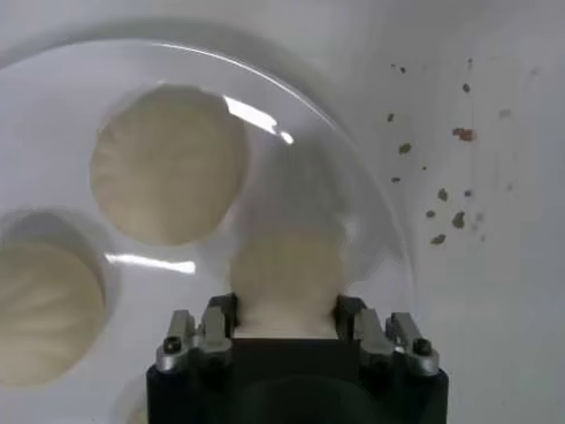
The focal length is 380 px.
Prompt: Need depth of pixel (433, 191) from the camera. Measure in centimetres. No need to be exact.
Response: That's 25 centimetres.

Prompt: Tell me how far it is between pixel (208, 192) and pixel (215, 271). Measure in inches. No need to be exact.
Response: ~2 inches

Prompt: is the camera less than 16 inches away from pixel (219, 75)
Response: Yes.

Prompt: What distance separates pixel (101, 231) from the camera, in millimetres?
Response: Depth: 221 millimetres.

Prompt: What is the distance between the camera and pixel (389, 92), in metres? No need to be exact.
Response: 0.25 metres.

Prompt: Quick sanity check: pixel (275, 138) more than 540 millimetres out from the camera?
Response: No.

